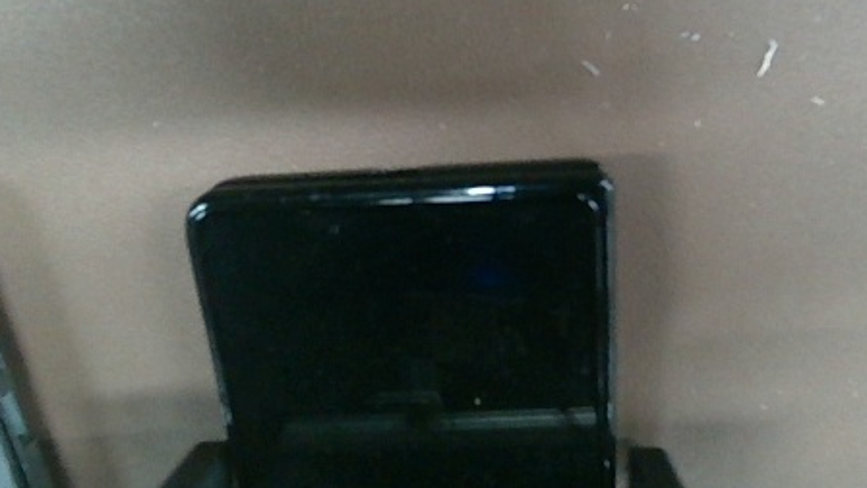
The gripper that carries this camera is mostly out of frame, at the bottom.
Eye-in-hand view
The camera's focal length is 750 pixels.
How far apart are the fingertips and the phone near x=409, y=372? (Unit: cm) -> The distance from the fingertips to the phone near x=409, y=372 is 4.7 centimeters.
